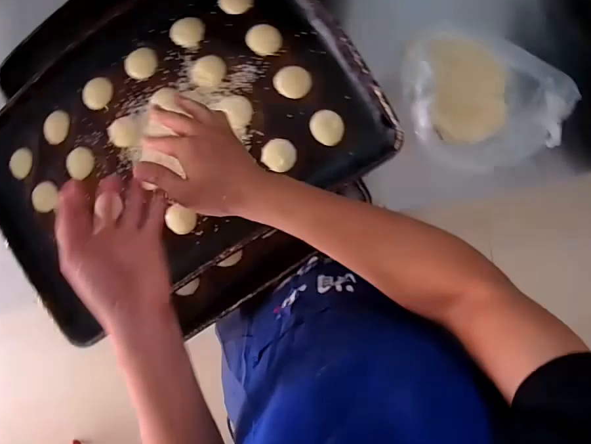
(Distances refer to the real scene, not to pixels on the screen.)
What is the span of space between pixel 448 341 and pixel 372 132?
1.104ft

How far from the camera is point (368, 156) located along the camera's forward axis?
585 millimetres

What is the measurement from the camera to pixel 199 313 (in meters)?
0.647

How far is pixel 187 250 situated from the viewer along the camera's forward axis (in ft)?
1.931

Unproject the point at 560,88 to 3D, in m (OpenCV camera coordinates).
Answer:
(0.416, -0.227, 0.520)

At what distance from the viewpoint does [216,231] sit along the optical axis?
593 mm

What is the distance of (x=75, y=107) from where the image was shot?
55.9 cm

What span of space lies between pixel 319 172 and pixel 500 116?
33.9cm

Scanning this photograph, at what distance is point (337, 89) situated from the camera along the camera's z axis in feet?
1.902

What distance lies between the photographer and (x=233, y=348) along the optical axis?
569mm

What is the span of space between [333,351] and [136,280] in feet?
0.622

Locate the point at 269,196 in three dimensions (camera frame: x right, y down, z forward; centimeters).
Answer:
(-2.7, -2.6, 41.3)

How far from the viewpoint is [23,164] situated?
55.0cm

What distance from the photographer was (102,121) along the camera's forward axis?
0.564m

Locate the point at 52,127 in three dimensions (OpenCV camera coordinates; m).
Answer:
(-0.381, -0.163, 0.551)
